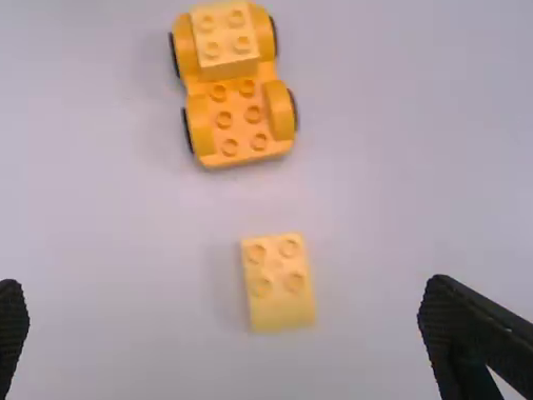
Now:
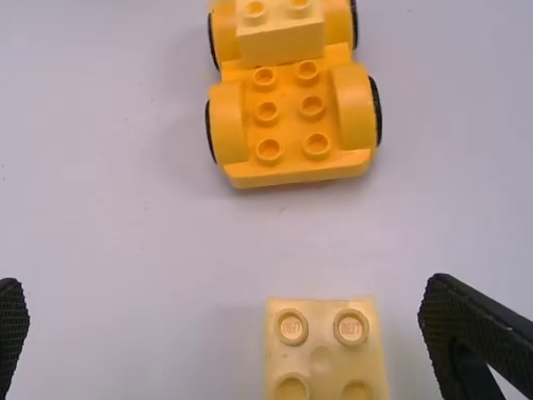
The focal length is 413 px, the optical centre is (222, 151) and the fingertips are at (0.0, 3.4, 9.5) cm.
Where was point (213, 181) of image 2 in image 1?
[186, 163]
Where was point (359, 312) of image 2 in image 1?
[293, 239]
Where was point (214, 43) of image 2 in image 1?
[178, 61]
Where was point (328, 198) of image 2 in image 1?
[266, 170]
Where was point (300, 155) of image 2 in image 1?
[250, 147]
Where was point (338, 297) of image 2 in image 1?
[281, 232]
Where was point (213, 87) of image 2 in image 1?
[187, 103]
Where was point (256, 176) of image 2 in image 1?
[223, 162]
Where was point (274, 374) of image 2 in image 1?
[249, 280]
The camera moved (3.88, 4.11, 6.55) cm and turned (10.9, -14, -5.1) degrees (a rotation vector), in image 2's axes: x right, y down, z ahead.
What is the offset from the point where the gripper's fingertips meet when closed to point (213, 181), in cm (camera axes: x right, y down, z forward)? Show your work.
Match in image 1: (186, 163)
Lens distortion: small
Corrected for the turn = (186, 163) rotated by (-10.9, 14, 5.1) degrees = (283, 245)
Parallax in x = 283 − 213 = 70 px
Pixels from centre = 283 − 222 = 61 px
Depth = (focal length × move right − pixels from centre × move ahead) ÷ parallax = (413 × 3.88 − 61 × 6.55) ÷ 70 = (1602.44 − 399.55) ÷ 70 = 1202.89 ÷ 70 = 17.2 cm
Right of the camera = (x − centre x) × depth ÷ focal length = (213 − 222) × 17.2 ÷ 413 = -0.4 cm
Down from the camera = (y − centre y) × depth ÷ focal length = (181 − 151) × 17.2 ÷ 413 = 1.2 cm
Offset = (right, down, depth) − fingertips = (-0.4, 1.2, 17.2) − (0.0, 3.4, 9.5) = (-0.4, -2.2, 7.7) cm
Between the fingers? no
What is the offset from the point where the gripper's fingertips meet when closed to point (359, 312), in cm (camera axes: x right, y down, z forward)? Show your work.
Match in image 1: (293, 239)
Lens distortion: small
Corrected for the turn = (293, 239) rotated by (-10.9, 14, 5.1) degrees = (399, 349)
Parallax in x = 399 − 359 = 40 px
Pixels from centre = 399 − 222 = 177 px
Depth = (focal length × move right − pixels from centre × move ahead) ÷ parallax = (413 × 3.88 − 177 × 6.55) ÷ 40 = (1602.44 − 1159.35) ÷ 40 = 443.09 ÷ 40 = 11.1 cm
Right of the camera = (x − centre x) × depth ÷ focal length = (359 − 222) × 11.1 ÷ 413 = 3.7 cm
Down from the camera = (y − centre y) × depth ÷ focal length = (312 − 151) × 11.1 ÷ 413 = 4.3 cm
Offset = (right, down, depth) − fingertips = (3.7, 4.3, 11.1) − (0.0, 3.4, 9.5) = (3.7, 0.9, 1.6) cm
Between the fingers? maybe
